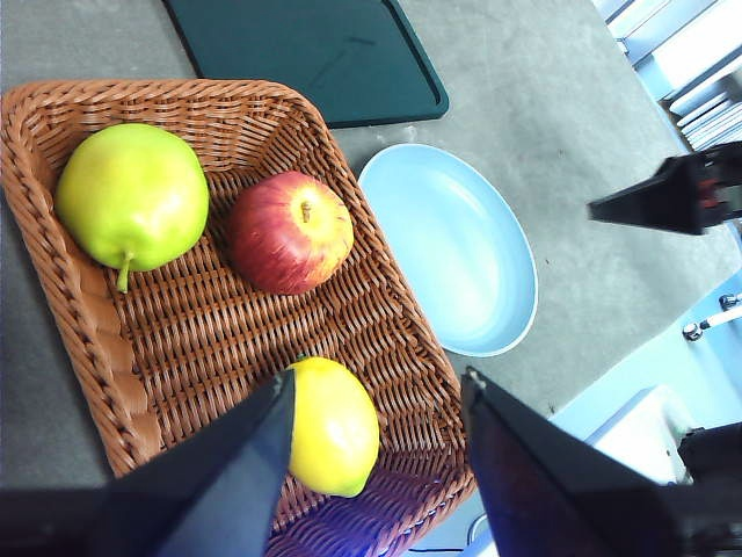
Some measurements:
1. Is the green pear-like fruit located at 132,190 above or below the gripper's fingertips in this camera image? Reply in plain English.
In the camera image, the green pear-like fruit located at 132,190 is above the gripper's fingertips.
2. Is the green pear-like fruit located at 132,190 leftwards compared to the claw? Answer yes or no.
Yes
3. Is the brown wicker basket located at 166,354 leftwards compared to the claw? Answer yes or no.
Yes
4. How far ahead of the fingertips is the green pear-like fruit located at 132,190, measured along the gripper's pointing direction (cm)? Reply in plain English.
The forward offset of the green pear-like fruit located at 132,190 from the gripper's fingertips along the gripper's pointing direction is 13.6 cm.
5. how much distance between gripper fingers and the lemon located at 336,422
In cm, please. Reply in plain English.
Distance from the claw tips to the lemon located at 336,422 is estimated at 3.4 cm.
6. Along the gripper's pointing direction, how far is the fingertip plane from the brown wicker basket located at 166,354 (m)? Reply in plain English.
Depth-wise, along the approach, the brown wicker basket located at 166,354 lies in front of the fingers by 0.150 m.
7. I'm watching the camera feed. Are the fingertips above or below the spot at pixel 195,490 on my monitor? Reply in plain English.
In the photo, the fingertips are above the spot at pixel 195,490.
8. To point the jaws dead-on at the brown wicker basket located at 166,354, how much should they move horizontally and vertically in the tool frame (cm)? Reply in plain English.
Aligning the claw with the brown wicker basket located at 166,354 in the gripper's frame takes 12.0 cm left and 7.3 cm down.
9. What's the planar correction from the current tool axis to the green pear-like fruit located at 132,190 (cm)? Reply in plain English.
To center the green pear-like fruit located at 132,190 on the tool axis, the gripper moves 11.8 cm left and 2.3 cm up.
